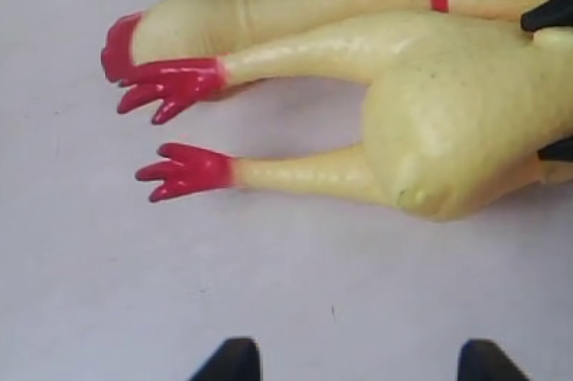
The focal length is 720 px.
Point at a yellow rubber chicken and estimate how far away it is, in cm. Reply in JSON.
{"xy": [469, 92], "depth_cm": 26.5}
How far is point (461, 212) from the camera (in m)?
0.287
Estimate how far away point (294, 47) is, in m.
0.307
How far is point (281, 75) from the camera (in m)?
0.314
